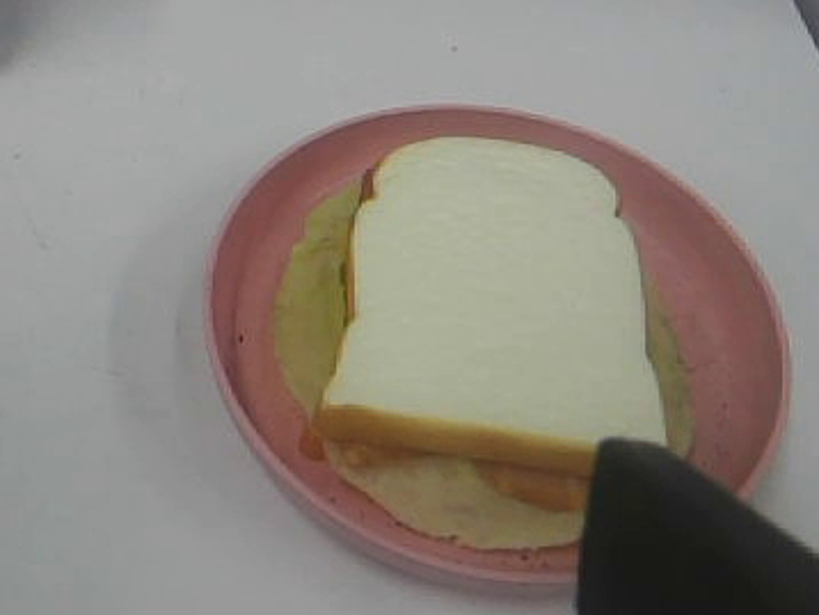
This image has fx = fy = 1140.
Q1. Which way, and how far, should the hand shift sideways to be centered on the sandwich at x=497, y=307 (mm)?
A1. right: 85 mm

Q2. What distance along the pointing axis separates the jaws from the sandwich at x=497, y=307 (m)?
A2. approx. 0.241 m

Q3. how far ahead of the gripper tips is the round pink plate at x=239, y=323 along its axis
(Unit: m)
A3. approx. 0.275 m

